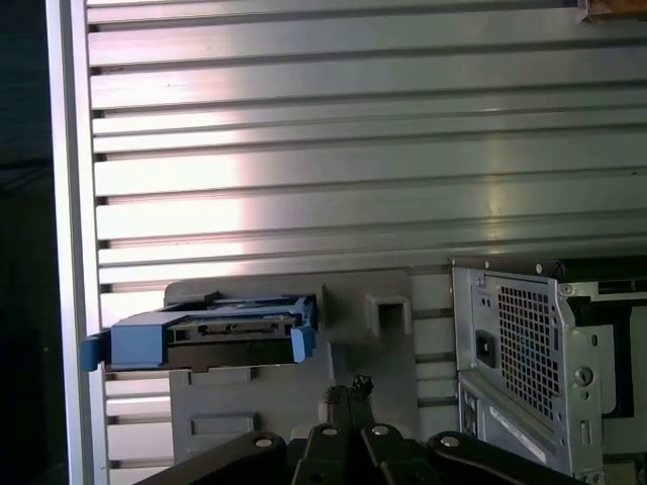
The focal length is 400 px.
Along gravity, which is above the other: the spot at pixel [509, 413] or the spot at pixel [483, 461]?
The spot at pixel [483, 461]
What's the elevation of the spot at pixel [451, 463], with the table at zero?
25.9 centimetres
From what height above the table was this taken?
36.0 centimetres
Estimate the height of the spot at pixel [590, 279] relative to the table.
16.8 centimetres
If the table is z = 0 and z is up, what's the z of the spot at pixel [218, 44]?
0.0 centimetres
